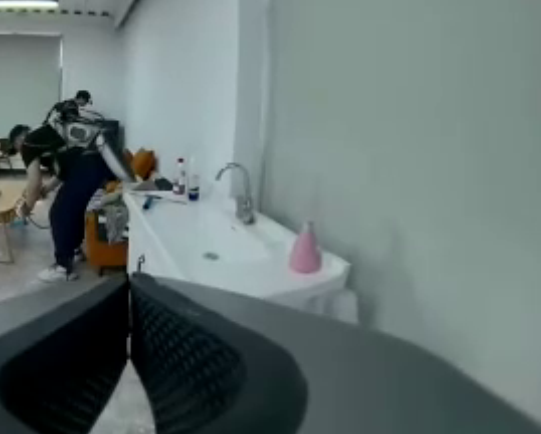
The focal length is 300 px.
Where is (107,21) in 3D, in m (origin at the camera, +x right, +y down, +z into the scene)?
(-2.179, -2.818, 3.334)

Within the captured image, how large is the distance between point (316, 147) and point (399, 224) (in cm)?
46.0

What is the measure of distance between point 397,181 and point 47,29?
4.56 m

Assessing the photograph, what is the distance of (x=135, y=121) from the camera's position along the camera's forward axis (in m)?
3.40

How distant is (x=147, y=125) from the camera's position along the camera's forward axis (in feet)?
9.68

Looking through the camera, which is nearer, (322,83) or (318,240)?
(322,83)

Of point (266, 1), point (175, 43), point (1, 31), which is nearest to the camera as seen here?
point (266, 1)

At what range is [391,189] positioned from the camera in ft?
3.57

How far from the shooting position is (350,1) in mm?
1032

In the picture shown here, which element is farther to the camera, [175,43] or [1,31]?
[1,31]

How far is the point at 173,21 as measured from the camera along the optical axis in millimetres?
2036

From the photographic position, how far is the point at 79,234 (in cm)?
187.1

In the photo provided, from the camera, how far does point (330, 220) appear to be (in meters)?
1.33

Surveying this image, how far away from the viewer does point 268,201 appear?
1652 millimetres

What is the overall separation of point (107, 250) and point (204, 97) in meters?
1.18

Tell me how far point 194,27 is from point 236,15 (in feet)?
1.95

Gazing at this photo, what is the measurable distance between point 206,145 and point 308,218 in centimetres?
77.1

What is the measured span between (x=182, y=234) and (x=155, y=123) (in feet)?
6.15

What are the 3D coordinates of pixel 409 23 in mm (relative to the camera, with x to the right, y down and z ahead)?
(489, -560, 893)

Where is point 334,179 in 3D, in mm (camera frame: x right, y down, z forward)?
(255, -139, 1282)

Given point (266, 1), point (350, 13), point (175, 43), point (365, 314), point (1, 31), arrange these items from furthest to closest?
point (1, 31) → point (175, 43) → point (266, 1) → point (365, 314) → point (350, 13)

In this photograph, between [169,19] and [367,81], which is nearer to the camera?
[367,81]

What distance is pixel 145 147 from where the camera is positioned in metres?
3.04
